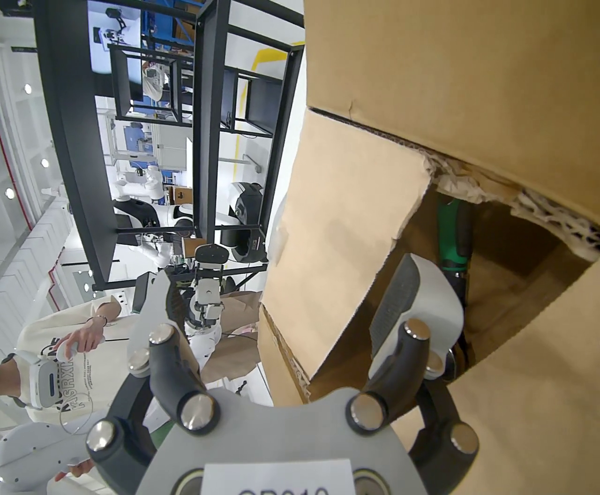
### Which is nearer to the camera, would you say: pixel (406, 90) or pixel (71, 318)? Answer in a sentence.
The nearer one is pixel (406, 90).

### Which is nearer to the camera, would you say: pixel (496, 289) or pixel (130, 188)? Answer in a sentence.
The nearer one is pixel (496, 289).

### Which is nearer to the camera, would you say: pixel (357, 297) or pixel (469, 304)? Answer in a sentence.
The nearer one is pixel (357, 297).

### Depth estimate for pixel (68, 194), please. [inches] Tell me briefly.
About 19.6 in.

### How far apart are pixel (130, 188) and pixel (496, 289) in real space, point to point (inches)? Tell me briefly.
Somewhere around 64.7 in.

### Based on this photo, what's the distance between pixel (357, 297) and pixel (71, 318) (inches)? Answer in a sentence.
I'd say 41.2 in.

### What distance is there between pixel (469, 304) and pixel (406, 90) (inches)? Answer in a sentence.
I'd say 8.6 in.

